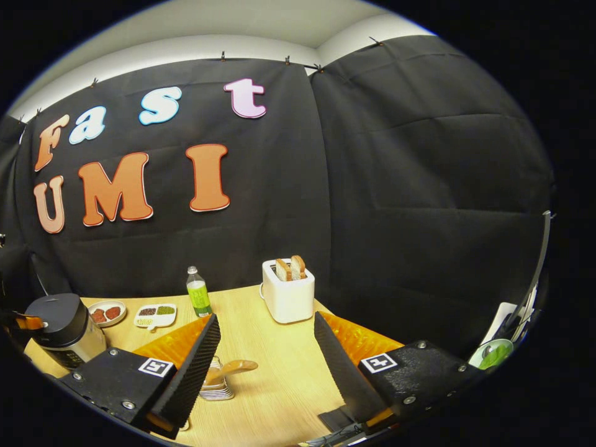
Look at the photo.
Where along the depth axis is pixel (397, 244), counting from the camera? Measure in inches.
28.3 inches or so.
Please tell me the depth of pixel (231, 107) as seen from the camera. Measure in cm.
74.0 centimetres, roughly.
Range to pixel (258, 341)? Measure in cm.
Approximately 44.6 centimetres.
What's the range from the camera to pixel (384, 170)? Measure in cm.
The camera is 73.7 centimetres from pixel (384, 170).
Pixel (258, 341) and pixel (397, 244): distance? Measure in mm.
Estimated: 625 millimetres.
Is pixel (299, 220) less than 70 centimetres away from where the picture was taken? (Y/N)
N
